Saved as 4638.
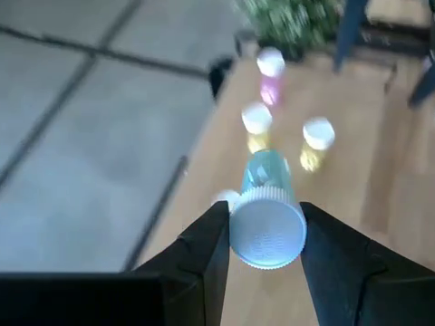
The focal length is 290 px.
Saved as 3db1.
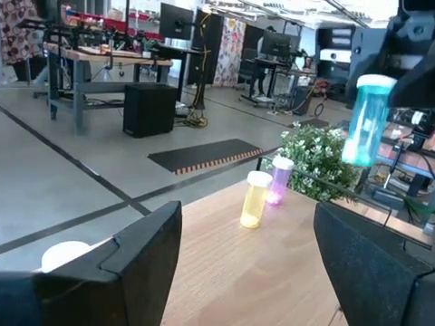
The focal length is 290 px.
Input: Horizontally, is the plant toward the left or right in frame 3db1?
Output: right
